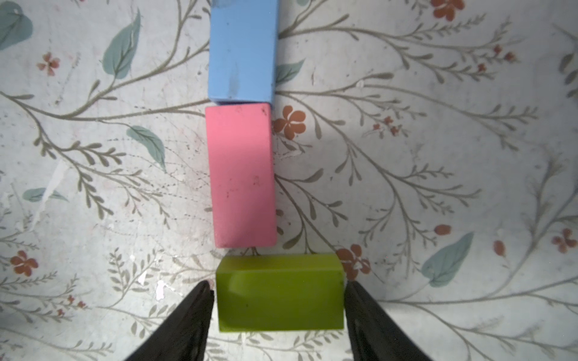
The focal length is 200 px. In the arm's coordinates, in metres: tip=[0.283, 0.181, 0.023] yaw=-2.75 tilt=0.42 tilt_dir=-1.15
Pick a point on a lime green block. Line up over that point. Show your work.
Lime green block: at (279, 293)
Where the gripper would land: (281, 292)
Error right in the image ≈ -0.001 m
Error up in the image ≈ 0.000 m
Image right, in the arm's axes = (cos(yaw), sin(yaw)) = (cos(-2.75), sin(-2.75)) = (-0.924, -0.382)
Image up, in the arm's axes = (-sin(yaw), cos(yaw)) = (0.382, -0.924)
Move = error right × image right + error up × image up = -0.001 × (-0.924, -0.382) + 0.000 × (0.382, -0.924) = (0.001, 0.000) m
New position = tip + move = (0.283, 0.181) + (0.001, 0.000) = (0.284, 0.181) m
Length of the move = √(0.001² + 0.000²) = 0.001 m
Lined up before the move (within 0.02 m)? 0.001 < 0.02, so yes
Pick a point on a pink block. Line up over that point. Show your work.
Pink block: at (240, 175)
Where the gripper would land: (281, 292)
Error right in the image ≈ -0.019 m
Error up in the image ≈ 0.051 m
Image right, in the arm's axes = (cos(yaw), sin(yaw)) = (cos(-2.75), sin(-2.75)) = (-0.924, -0.382)
Image up, in the arm's axes = (-sin(yaw), cos(yaw)) = (0.382, -0.924)
Move = error right × image right + error up × image up = -0.019 × (-0.924, -0.382) + 0.051 × (0.382, -0.924) = (0.037, -0.040) m
New position = tip + move = (0.283, 0.181) + (0.037, -0.040) = (0.320, 0.141) m
Length of the move = √(0.037² + (-0.040)²) = 0.054 m
Lined up before the move (within 0.02 m)? 0.054 ≥ 0.02, so no
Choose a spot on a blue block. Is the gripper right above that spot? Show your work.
Blue block: at (242, 50)
Where the gripper would land: (281, 292)
Error right in the image ≈ -0.018 m
Error up in the image ≈ 0.101 m
Image right, in the arm's axes = (cos(yaw), sin(yaw)) = (cos(-2.75), sin(-2.75)) = (-0.924, -0.382)
Image up, in the arm's axes = (-sin(yaw), cos(yaw)) = (0.382, -0.924)
Move = error right × image right + error up × image up = -0.018 × (-0.924, -0.382) + 0.101 × (0.382, -0.924) = (0.055, -0.086) m
New position = tip + move = (0.283, 0.181) + (0.055, -0.086) = (0.338, 0.095) m
Length of the move = √(0.055² + (-0.086)²) = 0.102 m
Lined up (within 0.02 m)? 0.102 ≥ 0.02, so no
